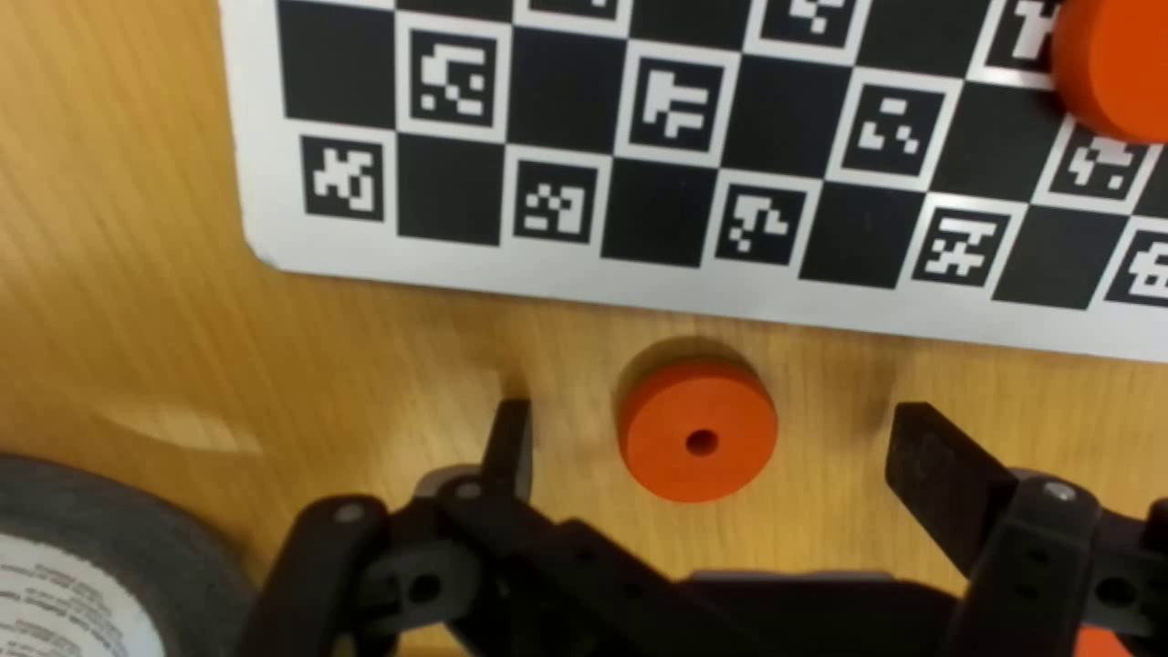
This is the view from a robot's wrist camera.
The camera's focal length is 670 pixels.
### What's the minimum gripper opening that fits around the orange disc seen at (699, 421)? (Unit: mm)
37 millimeters

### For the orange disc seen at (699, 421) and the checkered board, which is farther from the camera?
The orange disc

